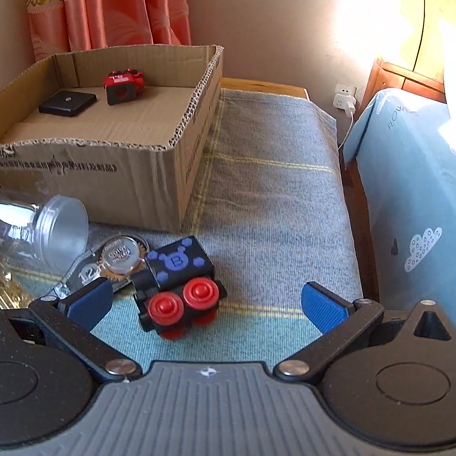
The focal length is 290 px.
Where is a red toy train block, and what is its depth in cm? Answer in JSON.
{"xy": [179, 293], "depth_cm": 16.0}
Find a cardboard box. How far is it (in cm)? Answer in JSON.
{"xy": [129, 159], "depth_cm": 16.5}
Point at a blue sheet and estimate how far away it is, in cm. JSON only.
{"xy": [451, 213], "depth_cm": 41.8}
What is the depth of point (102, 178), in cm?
17.9
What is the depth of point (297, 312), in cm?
17.8
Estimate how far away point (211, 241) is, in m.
0.217
